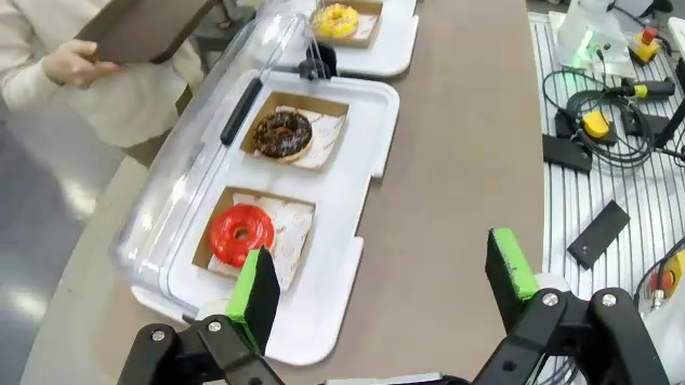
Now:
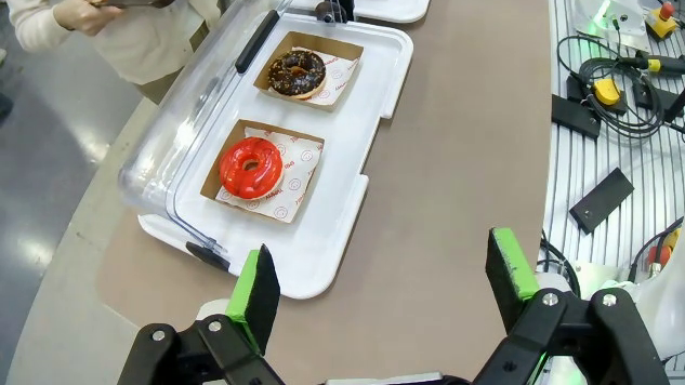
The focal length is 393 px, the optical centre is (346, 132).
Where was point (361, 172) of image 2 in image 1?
[356, 234]
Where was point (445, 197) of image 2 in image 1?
[442, 253]
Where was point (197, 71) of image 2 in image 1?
[181, 143]
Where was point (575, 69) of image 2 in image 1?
[562, 105]
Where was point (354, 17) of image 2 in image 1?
[337, 73]
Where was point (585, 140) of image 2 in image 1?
[578, 175]
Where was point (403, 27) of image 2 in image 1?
[387, 80]
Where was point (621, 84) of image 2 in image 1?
[610, 115]
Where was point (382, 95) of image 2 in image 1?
[371, 153]
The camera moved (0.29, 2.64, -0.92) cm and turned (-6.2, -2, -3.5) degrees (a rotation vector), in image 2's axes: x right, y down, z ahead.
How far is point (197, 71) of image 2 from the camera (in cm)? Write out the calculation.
Same point in image 1: (181, 143)
Lens distortion: too large to triangulate
Estimated depth ≈ 43.8 cm
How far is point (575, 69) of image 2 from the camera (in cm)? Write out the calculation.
Same point in image 1: (562, 105)
Lens distortion: too large to triangulate
Estimated depth ≈ 79.5 cm
